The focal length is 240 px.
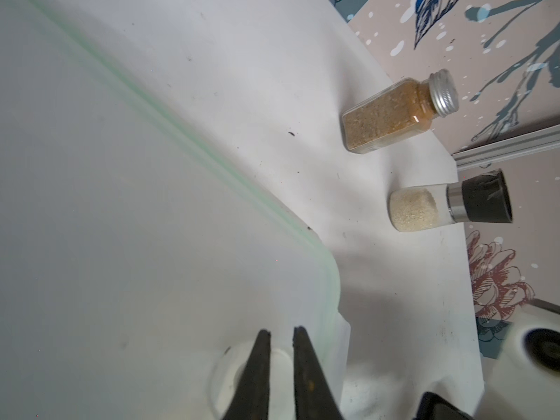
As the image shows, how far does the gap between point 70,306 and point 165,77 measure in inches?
5.55

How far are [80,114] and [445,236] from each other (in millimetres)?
630

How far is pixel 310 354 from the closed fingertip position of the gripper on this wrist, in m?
0.020

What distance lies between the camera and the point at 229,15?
0.208 meters

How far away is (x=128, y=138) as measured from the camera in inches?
5.60

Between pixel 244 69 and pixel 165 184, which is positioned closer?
pixel 165 184

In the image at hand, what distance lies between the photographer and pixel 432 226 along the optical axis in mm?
331

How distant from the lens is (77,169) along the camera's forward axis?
0.124 meters

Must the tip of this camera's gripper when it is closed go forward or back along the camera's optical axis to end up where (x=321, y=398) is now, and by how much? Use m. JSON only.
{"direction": "back", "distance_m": 0.033}

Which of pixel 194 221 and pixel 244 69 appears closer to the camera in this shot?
pixel 194 221

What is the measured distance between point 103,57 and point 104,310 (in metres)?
0.137

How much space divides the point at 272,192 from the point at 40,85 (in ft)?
0.507

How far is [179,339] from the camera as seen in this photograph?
146mm

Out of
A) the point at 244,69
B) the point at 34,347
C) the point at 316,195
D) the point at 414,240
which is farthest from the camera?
the point at 414,240

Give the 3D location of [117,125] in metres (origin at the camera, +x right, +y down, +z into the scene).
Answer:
(-0.097, -0.047, 0.139)

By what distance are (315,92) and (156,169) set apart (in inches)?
8.11

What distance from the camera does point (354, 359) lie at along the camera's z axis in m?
0.254

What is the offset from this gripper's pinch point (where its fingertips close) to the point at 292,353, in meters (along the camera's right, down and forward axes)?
(0.010, 0.063, 0.102)

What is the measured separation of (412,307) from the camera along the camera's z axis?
0.364 m

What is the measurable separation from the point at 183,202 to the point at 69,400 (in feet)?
0.346

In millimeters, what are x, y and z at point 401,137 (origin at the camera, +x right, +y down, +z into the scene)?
(140, -78, 272)

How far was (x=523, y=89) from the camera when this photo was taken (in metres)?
0.536

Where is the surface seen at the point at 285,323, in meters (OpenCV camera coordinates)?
(0.005, 0.089, 0.199)

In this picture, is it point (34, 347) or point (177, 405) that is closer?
point (34, 347)

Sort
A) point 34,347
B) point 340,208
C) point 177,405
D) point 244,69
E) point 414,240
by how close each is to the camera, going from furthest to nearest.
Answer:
point 414,240
point 340,208
point 244,69
point 177,405
point 34,347

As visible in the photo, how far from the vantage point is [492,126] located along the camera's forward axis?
64.7cm

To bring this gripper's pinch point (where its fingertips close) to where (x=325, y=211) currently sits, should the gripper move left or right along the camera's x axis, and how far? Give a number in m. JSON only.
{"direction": "right", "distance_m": 0.050}
